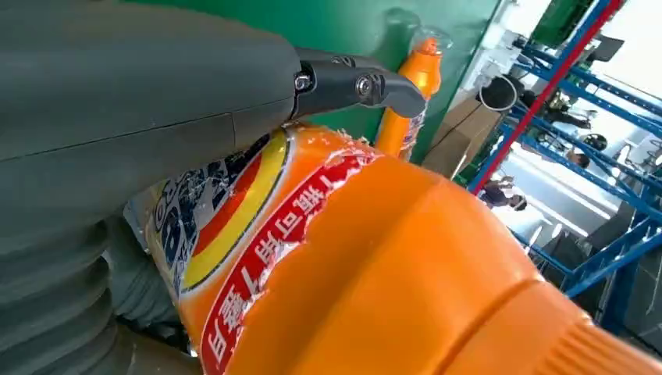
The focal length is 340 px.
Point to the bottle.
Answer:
(375, 258)

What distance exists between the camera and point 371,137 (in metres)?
0.665

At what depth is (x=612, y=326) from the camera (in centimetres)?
364.9
